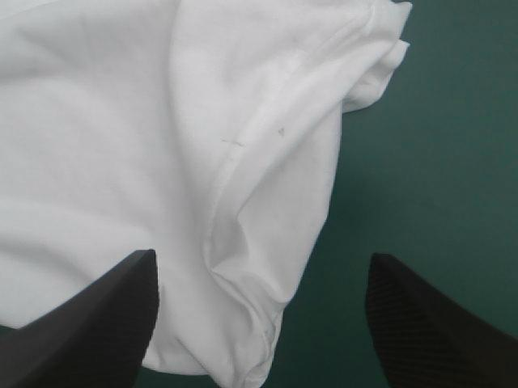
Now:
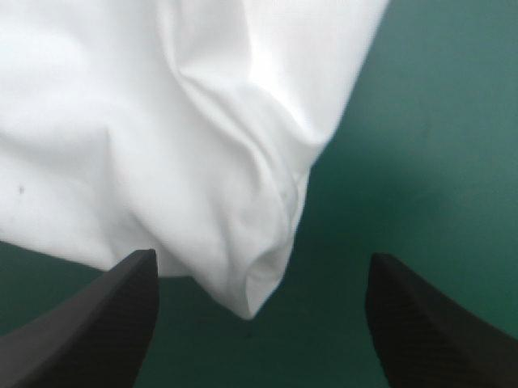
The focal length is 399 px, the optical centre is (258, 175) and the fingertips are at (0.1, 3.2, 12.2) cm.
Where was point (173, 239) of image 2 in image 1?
[200, 353]
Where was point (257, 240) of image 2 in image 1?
[251, 358]
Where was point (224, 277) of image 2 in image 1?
[231, 379]
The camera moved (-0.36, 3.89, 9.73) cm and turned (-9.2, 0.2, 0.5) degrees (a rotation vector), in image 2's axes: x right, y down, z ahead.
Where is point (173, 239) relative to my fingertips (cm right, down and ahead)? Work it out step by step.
Same point in image 1: (200, 353)
Lens distortion: small
Without the rotation = (200, 353) rotated by (9.2, -0.2, -0.5) degrees = (203, 281)
Parallax in y = 281 - 239 = 42 px
Pixels from centre = 281 - 175 = 106 px
Depth = (focal length × move down - pixels from centre × move ahead) / parallax = (399 × 3.89 - 106 × 9.73) / 42 = (1552.11 - 1031.38) / 42 = 520.73 / 42 = 12.4 cm
Right of the camera = (x - centre x) × depth / focal length = (173 - 258) × 12.4 / 399 = -2.6 cm
Down from the camera = (y - centre y) × depth / focal length = (239 - 175) × 12.4 / 399 = 2.0 cm
From the fingertips = (right, down, depth) - fingertips = (-2.6, 2.0, 12.4) - (0.1, 3.2, 12.2) = (-2.7, -1.2, 0.2) cm
Between the fingers? maybe
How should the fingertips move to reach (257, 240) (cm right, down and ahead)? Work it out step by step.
Same point in image 1: (251, 358)
Lens distortion: small
Without the rotation = (251, 358) rotated by (9.2, -0.2, -0.5) degrees = (251, 285)
Parallax in y = 285 - 240 = 45 px
Pixels from centre = 285 - 175 = 110 px
Depth = (focal length × move down - pixels from centre × move ahead) / parallax = (399 × 3.89 - 110 × 9.73) / 45 = (1552.11 - 1070.3) / 45 = 481.81 / 45 = 10.7 cm
Right of the camera = (x - centre x) × depth / focal length = (257 - 258) × 10.7 / 399 = 0.0 cm
Down from the camera = (y - centre y) × depth / focal length = (240 - 175) × 10.7 / 399 = 1.7 cm
From the fingertips = (right, down, depth) - fingertips = (0.0, 1.7, 10.7) - (0.1, 3.2, 12.2) = (-0.1, -1.5, -1.5) cm
Between the fingers? no
